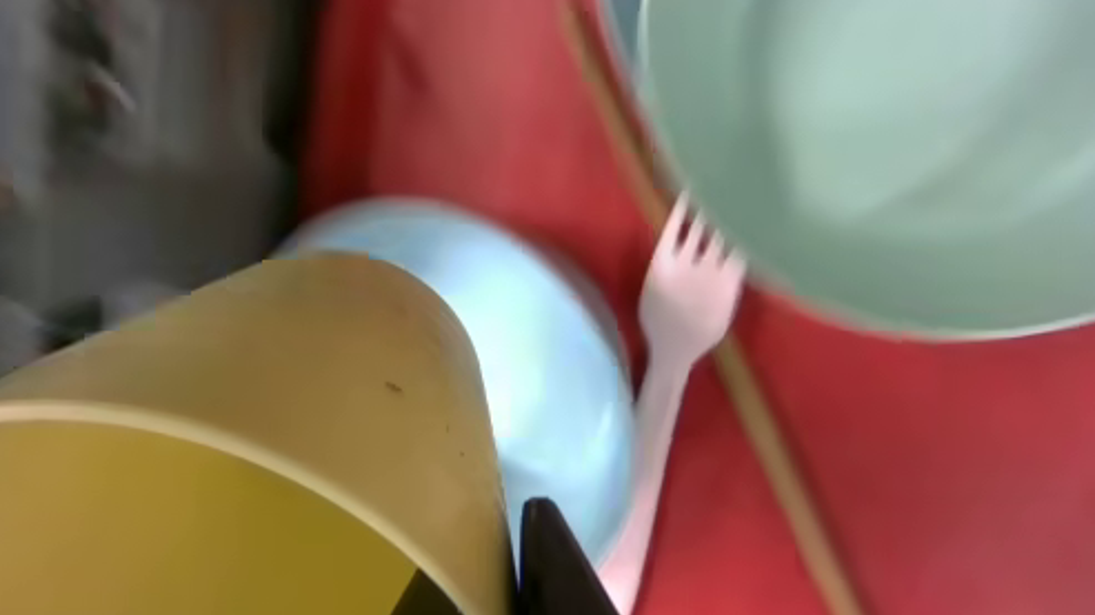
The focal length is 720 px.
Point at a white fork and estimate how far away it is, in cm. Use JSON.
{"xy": [696, 267], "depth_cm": 19.9}
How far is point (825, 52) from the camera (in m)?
0.181
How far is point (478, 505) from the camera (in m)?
0.081
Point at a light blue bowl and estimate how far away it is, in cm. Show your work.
Pixel: (534, 314)
Edges: (385, 200), (625, 514)
Size in pixels = sqrt((625 - 385)^2 + (514 - 200)^2) = 395 px
Real size ≈ 10.6 cm
Distance from the camera = focal length * real size / size in pixels = 720 * 10.6 / 395 = 19.3 cm
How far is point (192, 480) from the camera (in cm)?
12.0
